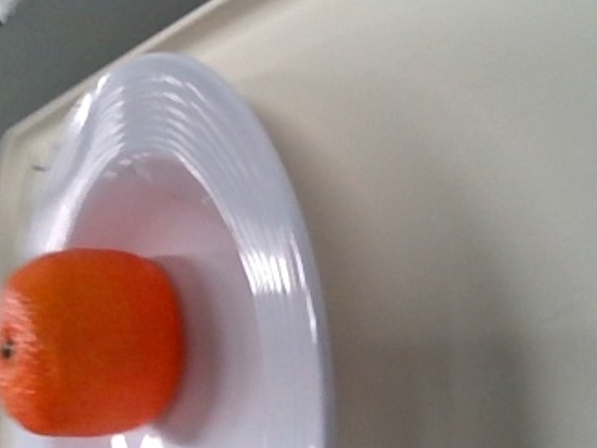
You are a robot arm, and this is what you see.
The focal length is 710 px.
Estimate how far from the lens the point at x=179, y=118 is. 19.9 centimetres
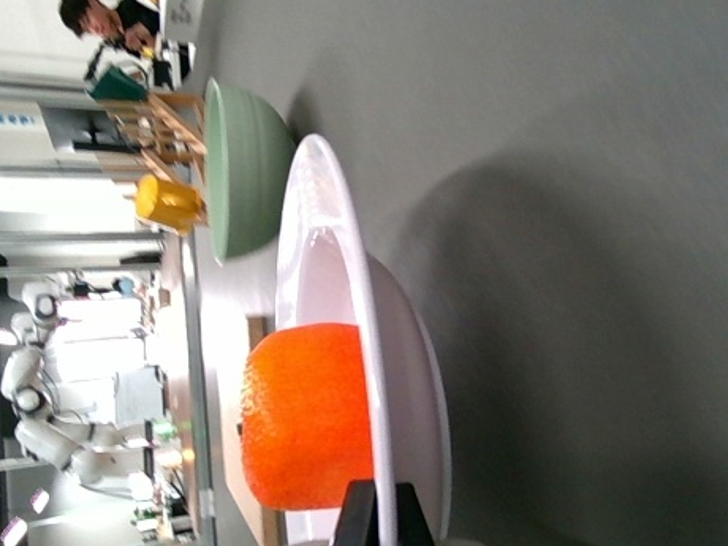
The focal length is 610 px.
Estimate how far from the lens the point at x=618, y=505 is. 15.1 centimetres
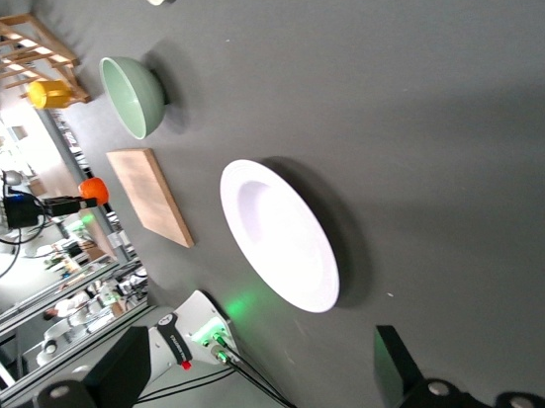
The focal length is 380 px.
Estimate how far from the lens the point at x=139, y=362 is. 14.2 centimetres
